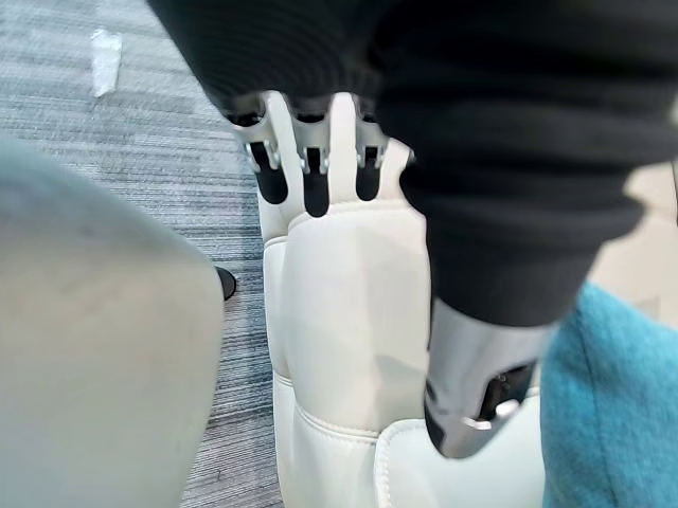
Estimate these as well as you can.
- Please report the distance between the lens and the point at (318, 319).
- Relative to the camera, the point at (318, 319) sits at a depth of 0.302 metres.
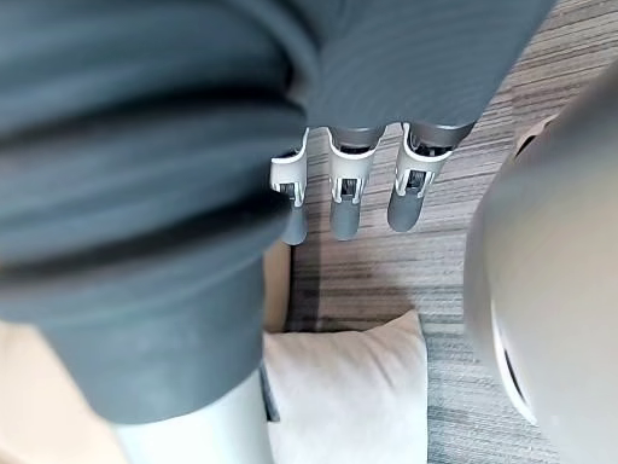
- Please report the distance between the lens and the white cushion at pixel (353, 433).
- Relative to the camera, the white cushion at pixel (353, 433) sits at a depth of 0.434 metres.
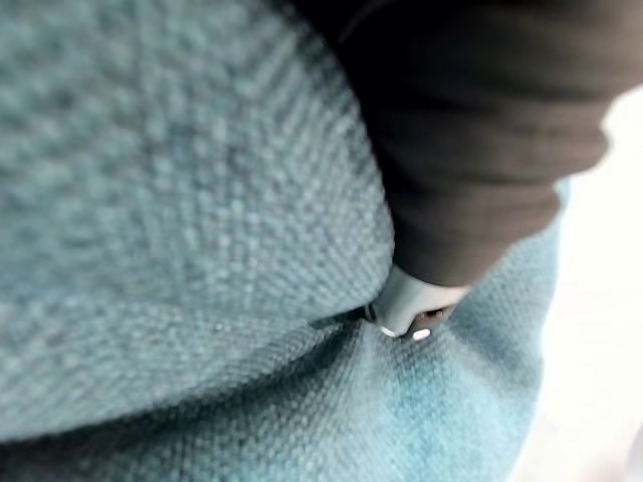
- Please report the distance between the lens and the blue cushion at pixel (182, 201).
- Relative to the camera, the blue cushion at pixel (182, 201) sits at a depth of 0.047 metres.
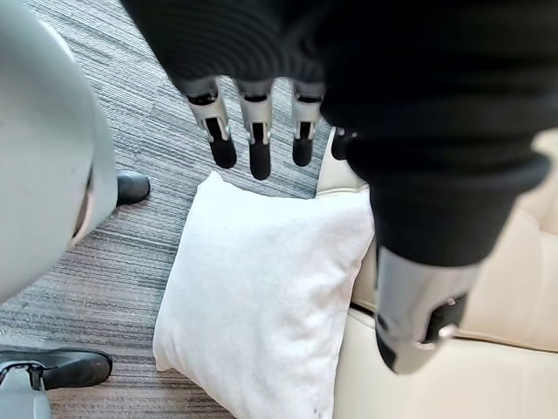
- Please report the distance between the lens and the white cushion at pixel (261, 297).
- Relative to the camera, the white cushion at pixel (261, 297) sits at a depth of 0.348 metres.
